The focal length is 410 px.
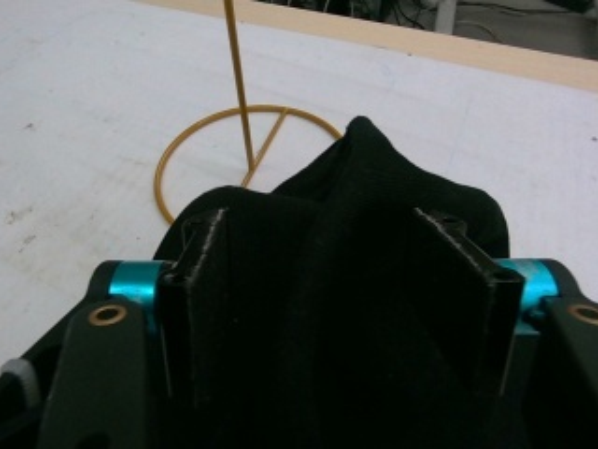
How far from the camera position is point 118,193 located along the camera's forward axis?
316mm

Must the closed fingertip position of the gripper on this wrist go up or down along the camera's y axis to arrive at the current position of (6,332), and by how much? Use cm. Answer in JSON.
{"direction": "down", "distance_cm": 6.2}

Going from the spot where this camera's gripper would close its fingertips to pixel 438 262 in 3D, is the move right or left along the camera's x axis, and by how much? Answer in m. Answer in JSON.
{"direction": "right", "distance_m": 0.028}

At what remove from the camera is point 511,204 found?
301 millimetres

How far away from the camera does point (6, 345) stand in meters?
0.240

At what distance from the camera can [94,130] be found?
1.201 feet

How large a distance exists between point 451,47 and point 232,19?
303 mm

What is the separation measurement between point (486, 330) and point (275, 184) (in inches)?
9.91

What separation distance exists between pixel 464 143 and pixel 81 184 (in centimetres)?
31.6

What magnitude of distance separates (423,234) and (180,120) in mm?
319

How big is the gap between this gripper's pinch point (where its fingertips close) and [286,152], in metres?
0.234

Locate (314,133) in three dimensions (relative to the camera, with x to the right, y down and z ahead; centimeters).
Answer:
(1.3, -7.8, 35.2)

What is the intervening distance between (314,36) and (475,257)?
0.429 metres

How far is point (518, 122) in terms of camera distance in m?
0.355

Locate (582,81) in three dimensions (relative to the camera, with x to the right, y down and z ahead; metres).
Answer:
(0.271, -0.137, 0.402)

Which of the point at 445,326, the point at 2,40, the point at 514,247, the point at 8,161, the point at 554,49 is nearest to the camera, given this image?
the point at 445,326

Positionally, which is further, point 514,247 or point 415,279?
point 514,247

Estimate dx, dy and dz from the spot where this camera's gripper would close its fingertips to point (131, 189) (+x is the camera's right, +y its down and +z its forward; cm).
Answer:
(-13.6, -3.4, 20.5)

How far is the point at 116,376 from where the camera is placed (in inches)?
2.07

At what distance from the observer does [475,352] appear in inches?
3.06

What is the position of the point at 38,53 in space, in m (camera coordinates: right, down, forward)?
(-0.306, -0.201, 0.456)

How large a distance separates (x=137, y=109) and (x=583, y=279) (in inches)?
15.10

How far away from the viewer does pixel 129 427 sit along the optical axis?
46 mm

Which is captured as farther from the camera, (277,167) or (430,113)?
(430,113)

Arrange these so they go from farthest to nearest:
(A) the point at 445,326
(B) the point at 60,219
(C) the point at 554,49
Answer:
(C) the point at 554,49
(B) the point at 60,219
(A) the point at 445,326

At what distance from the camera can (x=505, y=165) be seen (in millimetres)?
325

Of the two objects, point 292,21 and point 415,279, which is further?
point 292,21
